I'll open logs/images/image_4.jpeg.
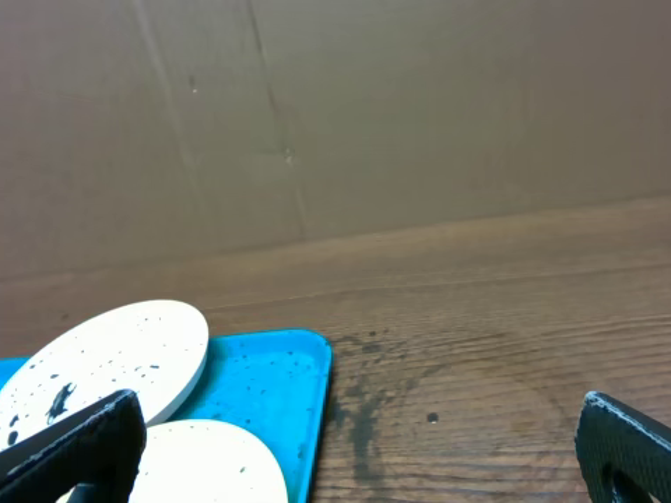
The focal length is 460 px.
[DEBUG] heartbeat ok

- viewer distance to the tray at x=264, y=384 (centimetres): 38.6
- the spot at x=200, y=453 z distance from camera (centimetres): 31.8
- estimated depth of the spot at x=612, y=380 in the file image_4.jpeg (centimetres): 31.3
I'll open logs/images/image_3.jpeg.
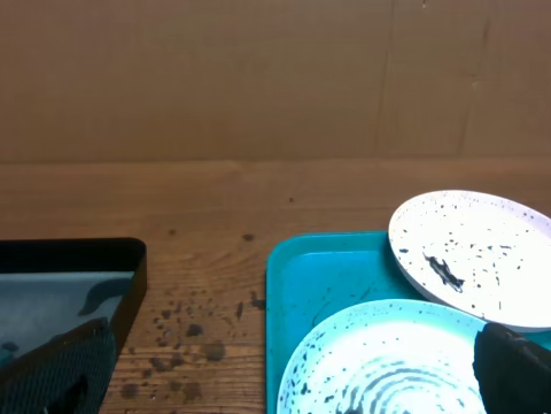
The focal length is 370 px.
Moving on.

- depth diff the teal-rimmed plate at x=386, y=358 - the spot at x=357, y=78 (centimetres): -29.0
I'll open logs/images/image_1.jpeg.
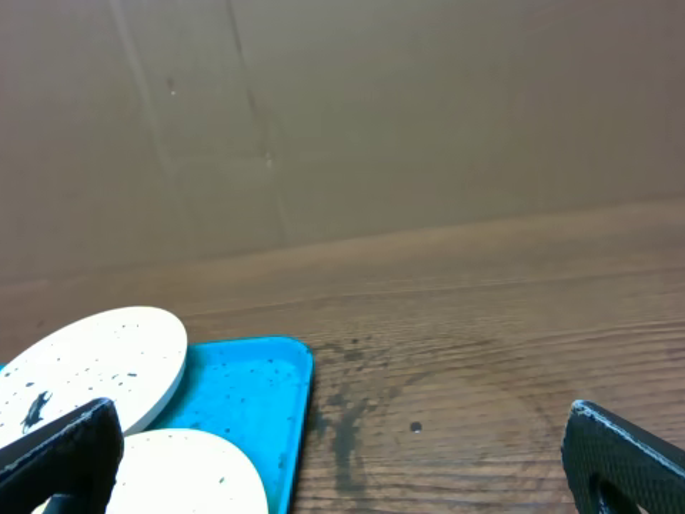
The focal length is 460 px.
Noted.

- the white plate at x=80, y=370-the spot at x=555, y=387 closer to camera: spot at x=555, y=387
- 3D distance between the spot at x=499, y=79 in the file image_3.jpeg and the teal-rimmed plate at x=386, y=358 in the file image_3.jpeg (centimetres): 49.9
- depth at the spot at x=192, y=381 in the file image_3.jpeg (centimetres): 27.1
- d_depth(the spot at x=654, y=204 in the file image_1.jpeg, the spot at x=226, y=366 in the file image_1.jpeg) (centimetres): 14.3
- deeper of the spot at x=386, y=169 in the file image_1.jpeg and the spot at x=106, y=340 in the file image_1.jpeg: spot at x=386, y=169 in the file image_1.jpeg
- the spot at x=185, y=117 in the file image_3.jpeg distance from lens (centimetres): 59.5
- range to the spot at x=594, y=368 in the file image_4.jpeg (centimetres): 32.7
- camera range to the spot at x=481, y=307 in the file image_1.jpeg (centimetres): 43.7
